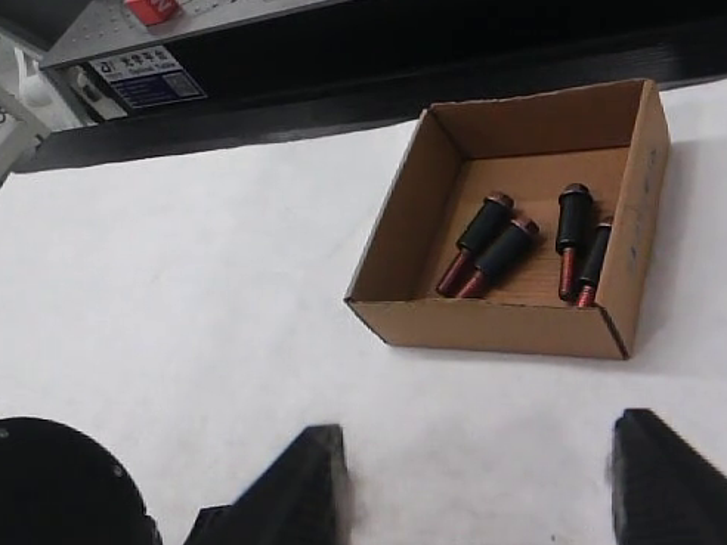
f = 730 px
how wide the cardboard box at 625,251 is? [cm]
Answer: 15.4 centimetres
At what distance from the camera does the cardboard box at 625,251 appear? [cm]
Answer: 35.3 centimetres
